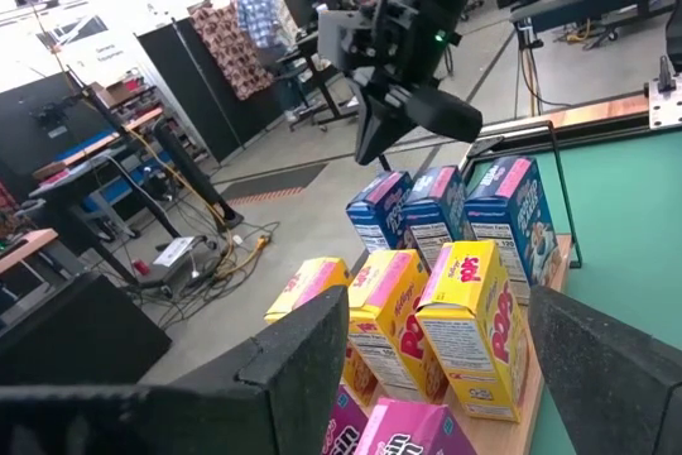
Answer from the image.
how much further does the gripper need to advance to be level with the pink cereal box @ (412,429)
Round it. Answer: 2 in
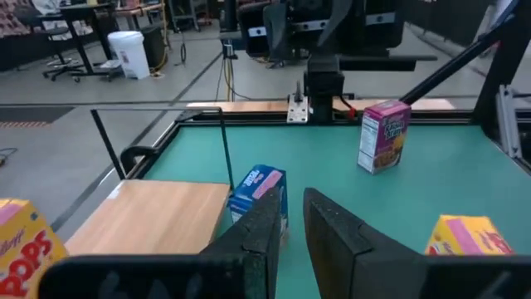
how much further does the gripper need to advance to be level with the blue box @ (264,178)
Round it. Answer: 7 in
